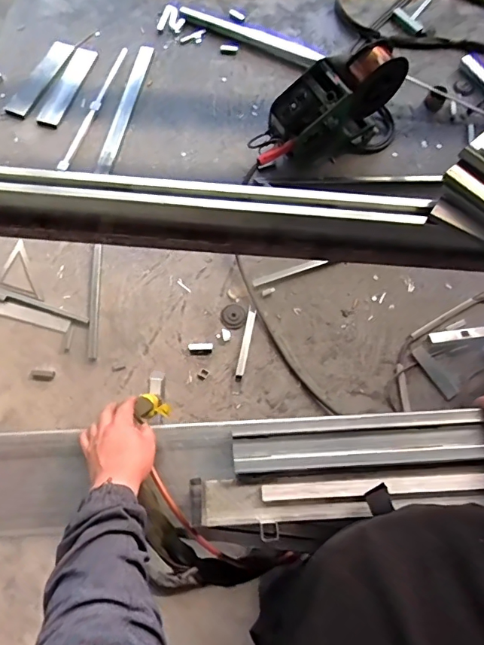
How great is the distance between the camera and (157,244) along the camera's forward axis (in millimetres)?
1047

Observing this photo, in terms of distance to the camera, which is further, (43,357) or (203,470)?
(43,357)

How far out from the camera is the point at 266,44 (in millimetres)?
2191

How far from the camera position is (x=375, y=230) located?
92.4cm

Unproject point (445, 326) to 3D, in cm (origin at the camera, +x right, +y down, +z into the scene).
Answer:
(67.7, 1.2, 154.1)

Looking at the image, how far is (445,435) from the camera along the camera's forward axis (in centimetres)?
66.2

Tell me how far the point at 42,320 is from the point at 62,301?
9.5 centimetres

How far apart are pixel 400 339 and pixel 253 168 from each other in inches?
34.09

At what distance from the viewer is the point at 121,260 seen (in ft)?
5.681

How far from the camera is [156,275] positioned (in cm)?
172.0

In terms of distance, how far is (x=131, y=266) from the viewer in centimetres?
172.7

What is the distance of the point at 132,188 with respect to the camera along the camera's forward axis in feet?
3.205

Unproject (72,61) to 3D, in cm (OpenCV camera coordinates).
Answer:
(-76.9, -118.5, 206.5)

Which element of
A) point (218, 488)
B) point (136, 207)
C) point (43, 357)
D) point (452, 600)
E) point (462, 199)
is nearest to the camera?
point (452, 600)

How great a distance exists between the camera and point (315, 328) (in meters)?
1.669

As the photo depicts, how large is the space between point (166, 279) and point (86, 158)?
654mm

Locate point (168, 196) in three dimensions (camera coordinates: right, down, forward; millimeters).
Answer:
(-155, -267, 969)

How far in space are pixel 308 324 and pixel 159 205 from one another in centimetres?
84.9

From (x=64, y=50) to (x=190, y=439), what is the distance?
211.0cm

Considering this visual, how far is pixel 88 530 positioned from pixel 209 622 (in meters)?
1.095

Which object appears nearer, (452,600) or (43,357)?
(452,600)

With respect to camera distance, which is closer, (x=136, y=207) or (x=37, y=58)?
(x=136, y=207)

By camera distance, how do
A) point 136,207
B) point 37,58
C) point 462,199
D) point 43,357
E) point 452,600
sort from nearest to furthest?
point 452,600 → point 462,199 → point 136,207 → point 43,357 → point 37,58
